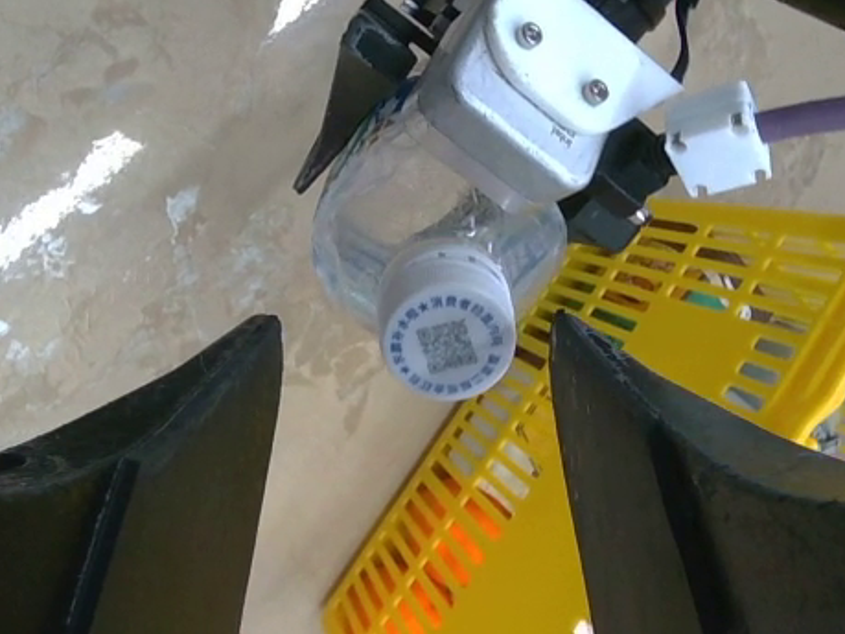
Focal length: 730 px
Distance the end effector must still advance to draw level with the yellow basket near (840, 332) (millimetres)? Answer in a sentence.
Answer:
Depth-wise, along the approach, the yellow basket near (840, 332) lies in front of the fingers by 103 millimetres.
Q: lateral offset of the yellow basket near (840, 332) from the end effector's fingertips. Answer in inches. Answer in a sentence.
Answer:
Relative to the jaws, the side-to-side position of the yellow basket near (840, 332) is 7.9 inches right.
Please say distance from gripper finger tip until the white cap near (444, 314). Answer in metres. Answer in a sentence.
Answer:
Measured at the fingertips, my distance to the white cap near (444, 314) is 0.009 metres.
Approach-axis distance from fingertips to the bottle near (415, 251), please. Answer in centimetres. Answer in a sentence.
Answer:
Moving straight along its axis, the tool tip reaches the level of the bottle near (415, 251) after 2.3 centimetres.
